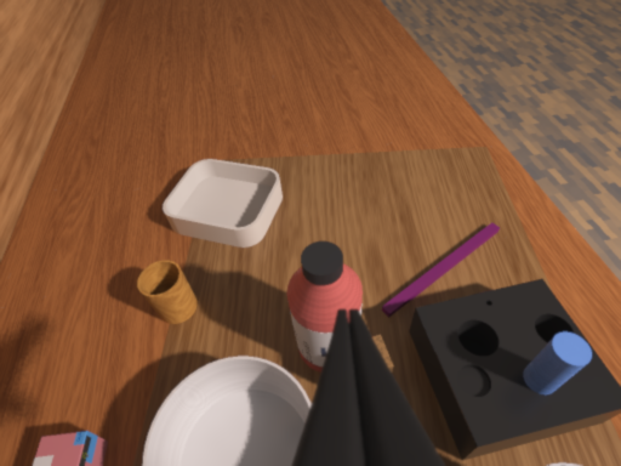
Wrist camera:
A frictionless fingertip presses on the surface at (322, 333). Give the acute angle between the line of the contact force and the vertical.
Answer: 90 deg
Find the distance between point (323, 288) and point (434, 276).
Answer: 0.181 meters
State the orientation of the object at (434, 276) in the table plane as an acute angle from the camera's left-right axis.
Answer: 37 deg
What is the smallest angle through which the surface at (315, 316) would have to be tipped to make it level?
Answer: 60 deg
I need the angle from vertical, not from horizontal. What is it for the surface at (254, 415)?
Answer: 90 deg
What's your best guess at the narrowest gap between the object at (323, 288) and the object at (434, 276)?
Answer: 0.035 meters
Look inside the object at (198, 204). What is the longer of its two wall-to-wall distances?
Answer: 0.118 meters
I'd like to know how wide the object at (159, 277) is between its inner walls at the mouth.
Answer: 0.038 meters
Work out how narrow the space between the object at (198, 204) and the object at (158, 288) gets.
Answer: 0.071 meters
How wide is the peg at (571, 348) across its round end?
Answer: 0.023 meters
